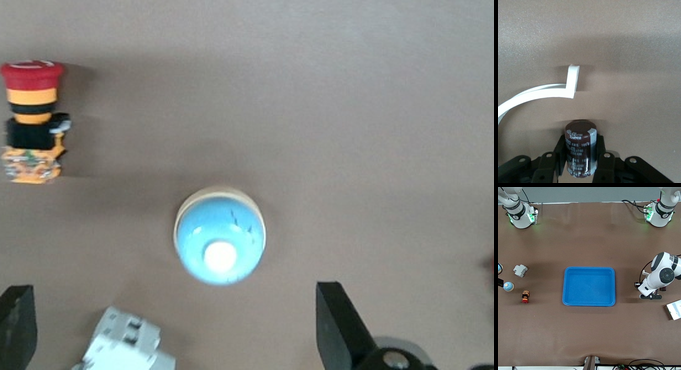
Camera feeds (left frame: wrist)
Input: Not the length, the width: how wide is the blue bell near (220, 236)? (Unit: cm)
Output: 6.2 centimeters
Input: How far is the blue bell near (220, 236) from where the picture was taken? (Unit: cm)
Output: 30.6 centimeters
